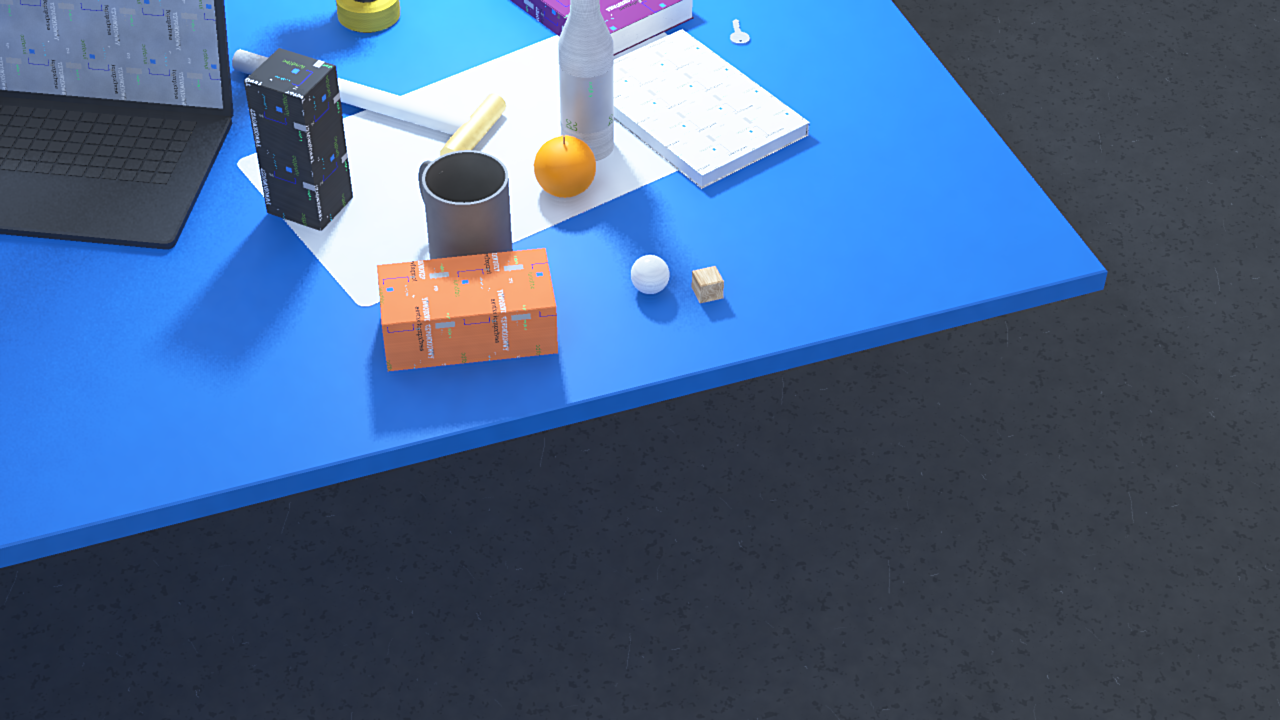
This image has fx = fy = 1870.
Question: What distance is there between the box at (x=467, y=309) and the laptop at (x=110, y=116) (feet)?
Answer: My estimate is 2 ft.

Question: How far into the scene is the key at (x=738, y=35), counting from the camera (feet)?
Answer: 7 ft.

Question: Is point (x=677, y=22) farther from the camera than the box at (x=467, y=309)? Reply YES or NO.
Answer: YES

Question: dist the key at (x=738, y=35) to point (x=53, y=210) (feet)?
Answer: approx 3 ft

Question: Need to know if point (x=140, y=310) is further from the camera than point (x=750, y=390). Reply YES or NO.
Answer: NO

Question: Distance of the laptop at (x=110, y=116) from the lens (feet)?
Answer: The depth is 7 ft.

